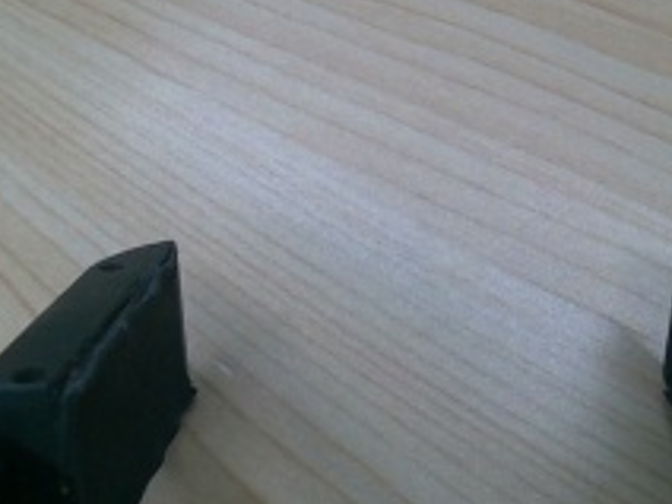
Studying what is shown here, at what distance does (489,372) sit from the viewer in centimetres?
10.4

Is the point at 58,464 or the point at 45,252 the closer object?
the point at 58,464

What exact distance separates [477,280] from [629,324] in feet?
0.08

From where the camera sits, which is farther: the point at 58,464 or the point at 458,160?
the point at 458,160

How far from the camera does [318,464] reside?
99 millimetres

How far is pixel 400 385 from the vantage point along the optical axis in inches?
4.09

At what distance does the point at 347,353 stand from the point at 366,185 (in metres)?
0.03

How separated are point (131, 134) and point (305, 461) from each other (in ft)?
0.22

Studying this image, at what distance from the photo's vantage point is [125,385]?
71 mm

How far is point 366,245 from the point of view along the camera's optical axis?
11.5cm

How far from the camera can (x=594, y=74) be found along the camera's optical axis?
0.13 metres

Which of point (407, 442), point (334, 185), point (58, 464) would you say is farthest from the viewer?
point (334, 185)

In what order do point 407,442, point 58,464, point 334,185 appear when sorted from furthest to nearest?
point 334,185
point 407,442
point 58,464

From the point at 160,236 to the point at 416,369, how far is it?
0.05 meters

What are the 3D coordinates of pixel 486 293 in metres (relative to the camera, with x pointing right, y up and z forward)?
(0.024, -0.007, 0.110)

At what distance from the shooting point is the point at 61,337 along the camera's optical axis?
6.7 cm

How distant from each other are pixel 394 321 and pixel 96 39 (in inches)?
3.34

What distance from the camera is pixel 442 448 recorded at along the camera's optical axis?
3.90 inches

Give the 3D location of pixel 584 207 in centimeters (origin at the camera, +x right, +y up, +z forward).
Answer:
(4.3, 0.8, 11.7)

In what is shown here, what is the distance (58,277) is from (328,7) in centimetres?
7.5

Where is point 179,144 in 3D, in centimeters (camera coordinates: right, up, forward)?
(-2.8, 2.0, 12.7)

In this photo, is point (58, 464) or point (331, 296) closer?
point (58, 464)

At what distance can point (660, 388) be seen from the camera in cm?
10.2
